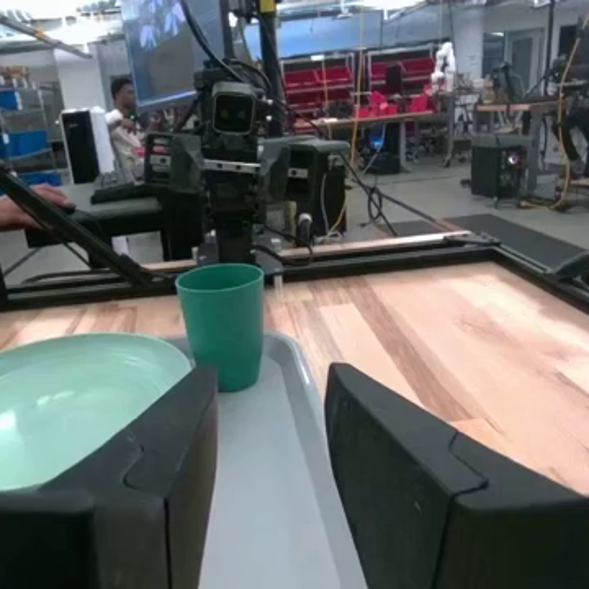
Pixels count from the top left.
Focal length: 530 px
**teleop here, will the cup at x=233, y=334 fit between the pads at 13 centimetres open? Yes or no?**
Yes.

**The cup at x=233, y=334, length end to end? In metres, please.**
0.118 metres or so.

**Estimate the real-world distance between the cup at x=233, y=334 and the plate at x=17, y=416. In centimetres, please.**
Straight line: 21.0 centimetres.

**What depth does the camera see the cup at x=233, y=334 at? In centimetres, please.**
Its depth is about 45.3 centimetres.

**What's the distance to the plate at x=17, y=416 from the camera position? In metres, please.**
I'd say 0.477 metres.

